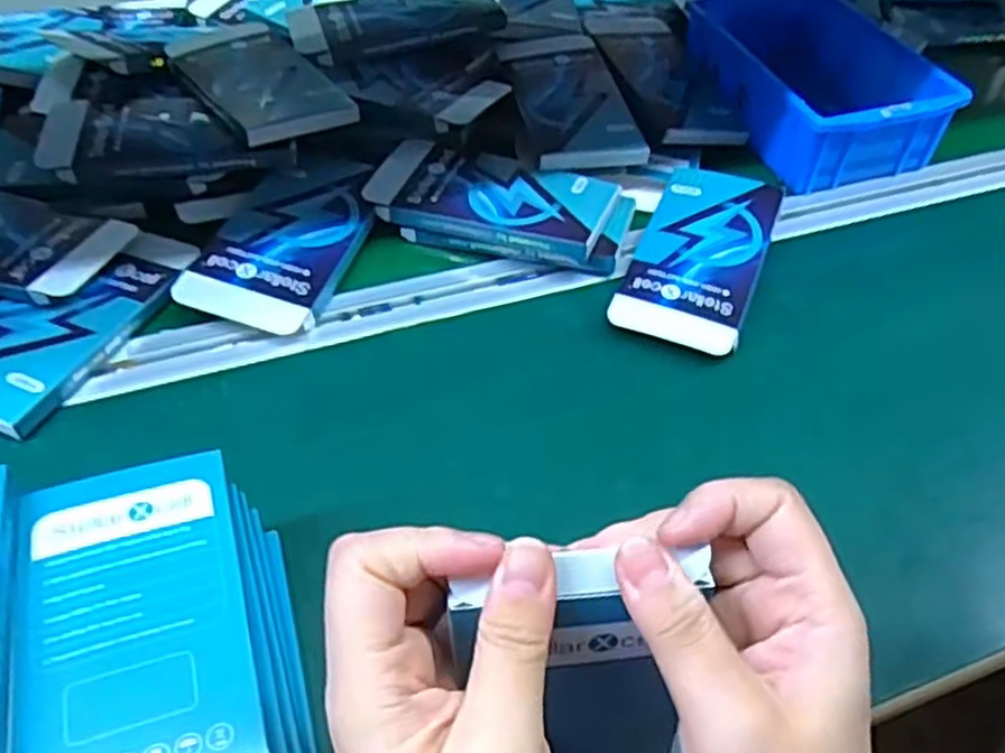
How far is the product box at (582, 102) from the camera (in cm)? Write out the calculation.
Edge pixels: (516, 146), (649, 146)
True size ~ 9.6 cm
Apparent size = 649 - 516 = 133 px
Focal length ~ 820 px
Distance from the camera = focal length * true size / apparent size = 820 * 9.6 / 133 = 59.2 cm
